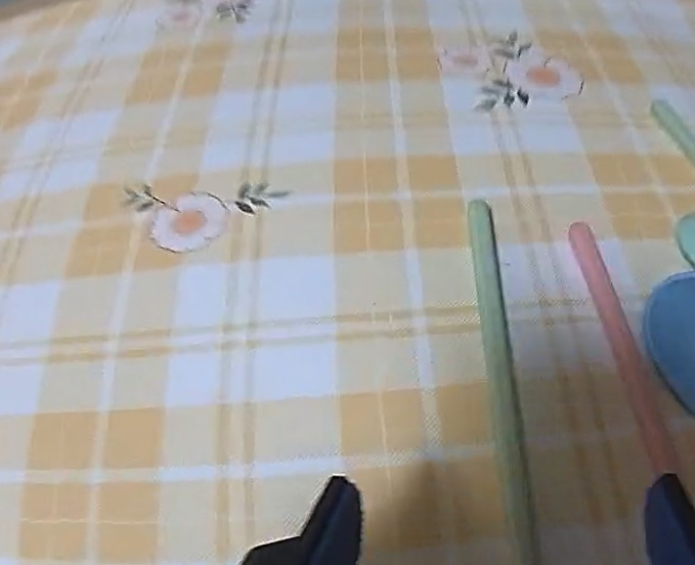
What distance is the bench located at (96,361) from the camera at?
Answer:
20.1 cm.
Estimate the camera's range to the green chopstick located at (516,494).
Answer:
16.3 cm.
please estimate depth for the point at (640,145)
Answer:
25.0 cm.
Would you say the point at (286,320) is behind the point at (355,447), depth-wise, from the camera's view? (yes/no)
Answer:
Yes.
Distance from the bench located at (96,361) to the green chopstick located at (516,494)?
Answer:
14.1 cm.
